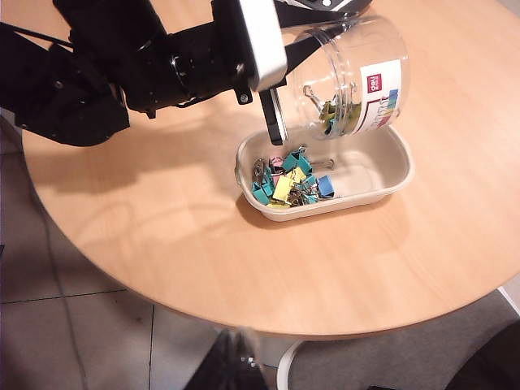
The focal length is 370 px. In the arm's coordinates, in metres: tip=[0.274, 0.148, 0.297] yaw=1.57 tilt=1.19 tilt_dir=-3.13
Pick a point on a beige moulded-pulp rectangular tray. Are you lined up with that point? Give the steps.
Beige moulded-pulp rectangular tray: at (372, 160)
Going straight down, the gripper lands: below the image
Offset right in the image: about 0.129 m
Offset up in the image: about 0.281 m
Image right, in the arm's axes = (cos(yaw), sin(yaw)) = (cos(1.57), sin(1.57)) = (0.001, 1.000)
Image up, in the arm's axes = (-sin(yaw), cos(yaw)) = (-1.000, 0.001)
Move = offset right * image right + offset up * image up = 0.129 * (0.001, 1.000) + 0.281 * (-1.000, 0.001) = (-0.281, 0.129) m
Target = tip + move = (0.274, 0.148) + (-0.281, 0.129) = (-0.007, 0.277) m
Length of the move = sqrt((-0.281)^2 + 0.129^2) = 0.309 m
Lined up (within 0.02 m)? 0.309 >= 0.02, so no
